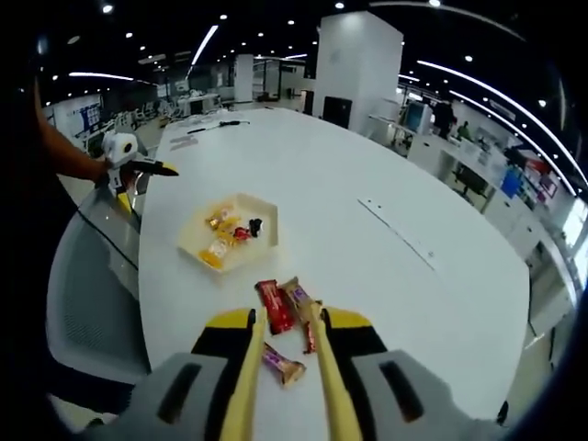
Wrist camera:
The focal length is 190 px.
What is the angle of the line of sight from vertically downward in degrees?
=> 49 degrees
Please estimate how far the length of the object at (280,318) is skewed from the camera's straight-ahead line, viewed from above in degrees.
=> 26 degrees
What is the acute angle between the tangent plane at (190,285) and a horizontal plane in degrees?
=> 0 degrees
